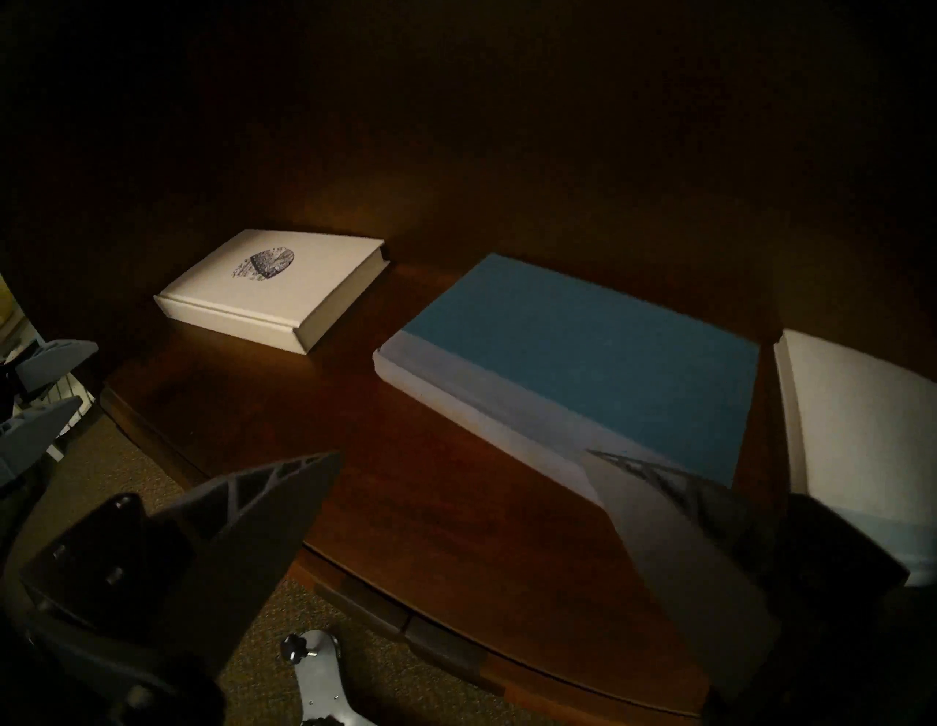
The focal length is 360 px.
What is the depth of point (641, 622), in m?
0.16
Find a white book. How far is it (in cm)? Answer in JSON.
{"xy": [271, 288], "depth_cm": 34.6}
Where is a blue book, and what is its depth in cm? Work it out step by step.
Pixel: (554, 366)
Opposite edges: (404, 326), (741, 443)
Size in pixels = √((741 - 404)² + (443 - 326)²) = 357 px
Actual size ≈ 24.1 cm
Distance from the camera = focal length × actual size / size in pixels = 360 × 24.1 / 357 = 24.3 cm
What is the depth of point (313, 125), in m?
0.33
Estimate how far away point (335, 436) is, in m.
0.26
